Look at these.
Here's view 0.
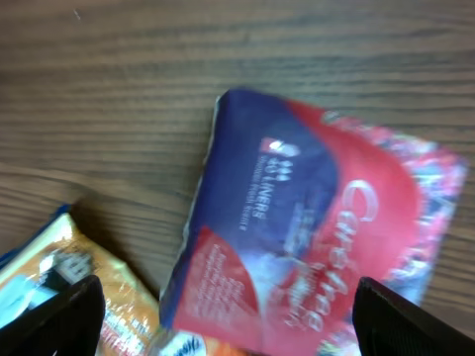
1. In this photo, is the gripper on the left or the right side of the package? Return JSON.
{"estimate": "left"}
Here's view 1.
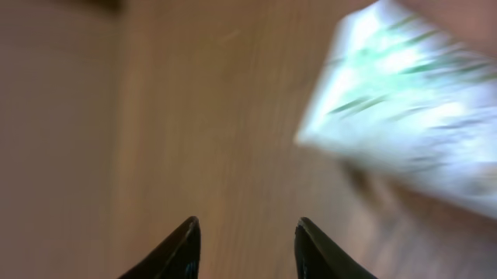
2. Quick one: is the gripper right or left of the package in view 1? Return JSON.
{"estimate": "left"}
